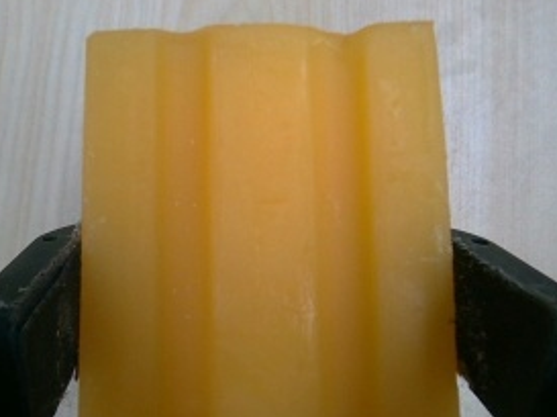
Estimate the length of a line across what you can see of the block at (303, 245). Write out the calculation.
Real span: about 6.1 cm
Endpoints: (82, 245), (449, 245)
Apparent span = 449 - 82 = 367 px
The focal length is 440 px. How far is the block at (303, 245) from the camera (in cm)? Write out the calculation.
Depth = focal length * real span / apparent span = 440 * 6.1 / 367 = 7.3 cm
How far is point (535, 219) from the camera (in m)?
0.166
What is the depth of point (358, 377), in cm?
7.1
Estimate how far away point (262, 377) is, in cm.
7.0
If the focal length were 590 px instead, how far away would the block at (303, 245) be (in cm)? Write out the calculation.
Depth = focal length * real span / apparent span = 590 * 6.1 / 367 = 9.8 cm
